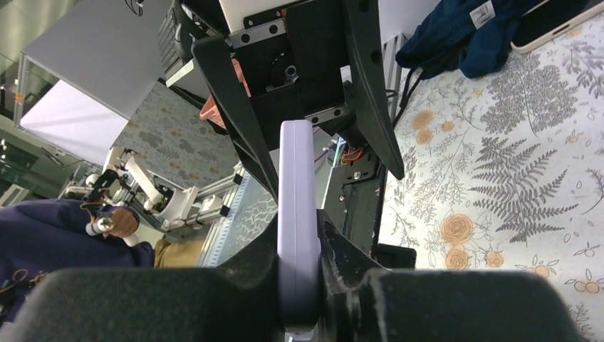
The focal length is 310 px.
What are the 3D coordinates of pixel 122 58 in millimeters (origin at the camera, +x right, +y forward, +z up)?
(-1279, 2144, 818)

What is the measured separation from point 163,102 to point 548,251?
93.70 inches

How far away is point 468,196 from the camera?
39.3 cm

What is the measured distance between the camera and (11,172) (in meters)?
3.10

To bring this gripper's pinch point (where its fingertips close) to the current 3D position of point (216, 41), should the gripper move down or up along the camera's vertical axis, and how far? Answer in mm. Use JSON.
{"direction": "up", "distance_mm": 99}

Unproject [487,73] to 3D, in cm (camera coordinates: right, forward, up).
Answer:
(28.3, 47.3, 15.6)

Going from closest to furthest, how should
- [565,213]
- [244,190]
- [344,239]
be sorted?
[344,239], [565,213], [244,190]

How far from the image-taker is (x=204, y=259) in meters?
0.83

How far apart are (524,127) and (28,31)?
4.22 meters

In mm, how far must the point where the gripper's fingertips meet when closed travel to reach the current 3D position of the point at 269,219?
562

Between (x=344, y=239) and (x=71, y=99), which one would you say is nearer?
(x=344, y=239)

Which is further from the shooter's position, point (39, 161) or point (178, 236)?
point (39, 161)

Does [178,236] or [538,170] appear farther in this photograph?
[178,236]

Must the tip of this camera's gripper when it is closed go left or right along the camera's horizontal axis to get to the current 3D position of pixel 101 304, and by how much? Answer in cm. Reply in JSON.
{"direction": "left", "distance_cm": 2.1}

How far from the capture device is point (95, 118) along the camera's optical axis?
2.60 m

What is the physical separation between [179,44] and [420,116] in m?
0.59

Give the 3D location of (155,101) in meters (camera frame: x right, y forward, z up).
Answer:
(-1.065, 2.185, 0.520)

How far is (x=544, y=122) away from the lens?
1.222 ft

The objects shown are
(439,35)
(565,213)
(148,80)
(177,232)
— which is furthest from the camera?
(148,80)

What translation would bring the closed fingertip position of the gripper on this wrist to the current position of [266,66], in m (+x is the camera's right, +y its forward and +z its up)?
(-0.026, 0.069, 0.095)

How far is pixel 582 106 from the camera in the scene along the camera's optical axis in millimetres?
351

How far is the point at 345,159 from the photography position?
60.5 centimetres

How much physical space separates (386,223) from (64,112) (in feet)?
10.10

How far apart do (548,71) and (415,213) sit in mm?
256

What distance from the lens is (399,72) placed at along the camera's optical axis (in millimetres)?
641

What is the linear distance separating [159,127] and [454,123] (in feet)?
6.88

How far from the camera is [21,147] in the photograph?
124.08 inches
